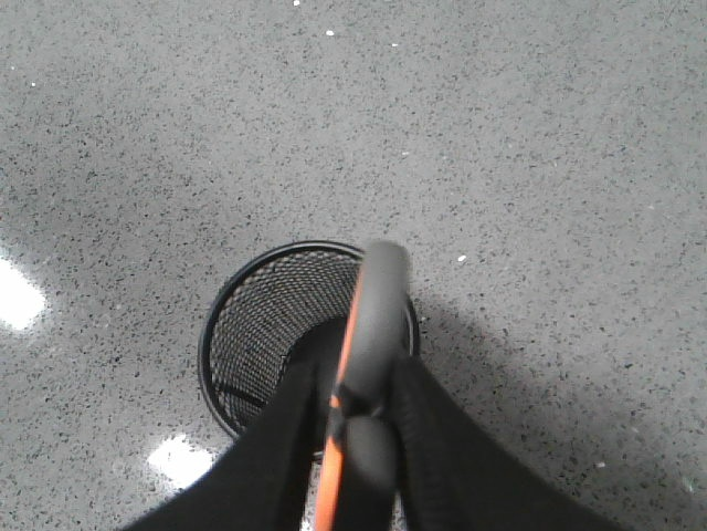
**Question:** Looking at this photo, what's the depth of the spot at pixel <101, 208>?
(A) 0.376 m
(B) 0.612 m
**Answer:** (A)

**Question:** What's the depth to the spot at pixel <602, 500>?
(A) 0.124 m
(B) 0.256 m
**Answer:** (B)

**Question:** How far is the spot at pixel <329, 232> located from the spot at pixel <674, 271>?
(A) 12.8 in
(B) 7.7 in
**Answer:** (B)

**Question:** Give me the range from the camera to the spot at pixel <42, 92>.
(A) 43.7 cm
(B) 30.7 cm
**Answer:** (A)

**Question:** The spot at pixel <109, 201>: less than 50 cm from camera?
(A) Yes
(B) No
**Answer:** (A)

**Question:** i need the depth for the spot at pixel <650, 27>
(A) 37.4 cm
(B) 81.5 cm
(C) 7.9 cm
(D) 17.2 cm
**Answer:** (A)

